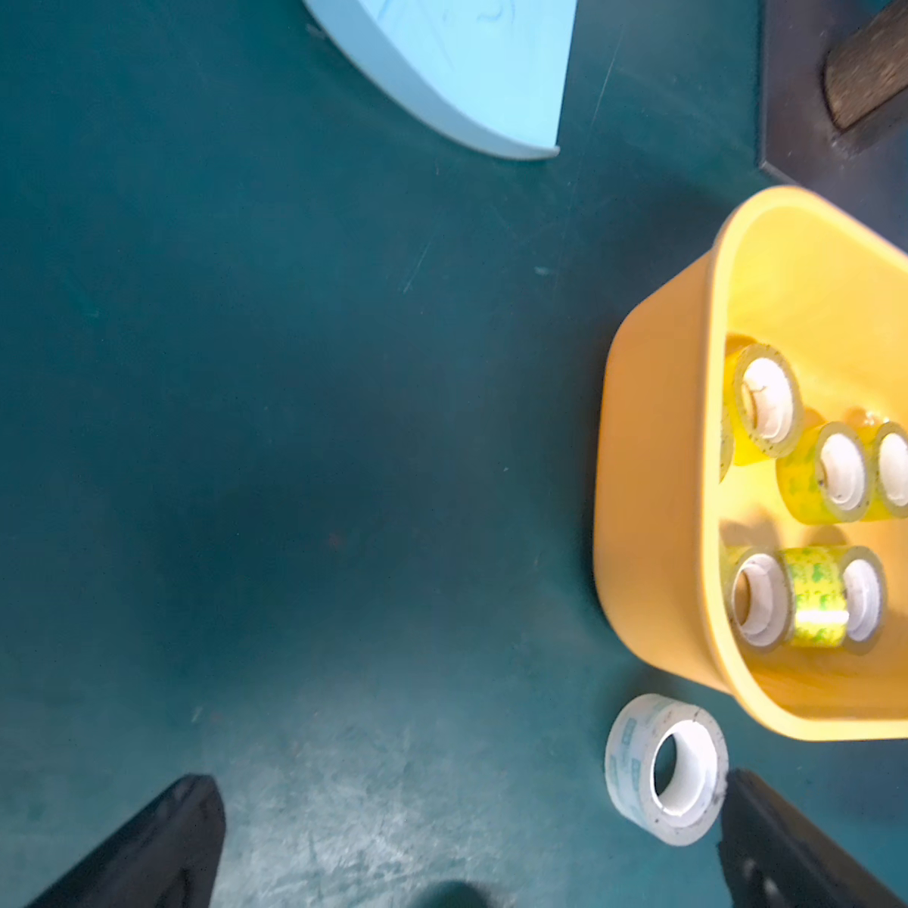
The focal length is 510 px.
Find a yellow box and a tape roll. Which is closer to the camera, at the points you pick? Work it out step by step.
Yellow box: pixel (891, 345), depth ≈ 23.0 cm
Tape roll: pixel (674, 811), depth ≈ 18.6 cm
Comparison: 18.6 < 23.0
Closer: tape roll
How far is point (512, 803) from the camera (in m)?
0.172
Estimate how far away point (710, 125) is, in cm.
24.3
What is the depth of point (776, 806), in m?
0.082
